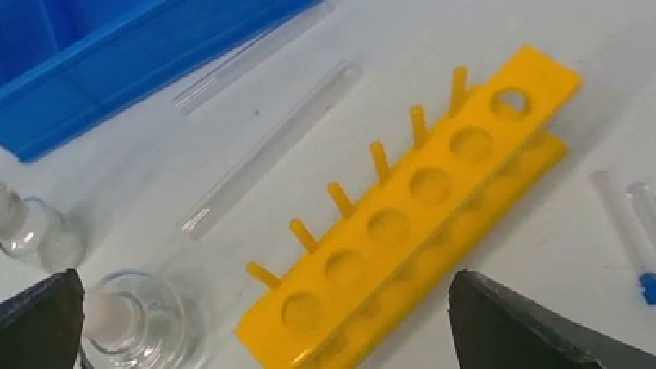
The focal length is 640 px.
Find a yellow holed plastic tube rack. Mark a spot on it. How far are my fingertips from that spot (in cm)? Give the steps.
Where the fingertips would meet: pixel (265, 285), depth ≈ 14.9 cm
Yellow holed plastic tube rack: pixel (322, 315), depth ≈ 33.2 cm
Ahead = object depth - fingertip depth = 33.2 - 14.9 = 18.3 cm
Right of the fingertips ≈ 2.8 cm
Down from the fingertips ≈ 3.6 cm
Straight-line distance = sqrt(ahead^2 + right^2 + down^2) = sqrt(18.3^2 + 2.8^2 + 3.6^2) = 18.9 cm
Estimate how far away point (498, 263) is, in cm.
40.4
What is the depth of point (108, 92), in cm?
51.8
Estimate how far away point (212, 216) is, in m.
0.478
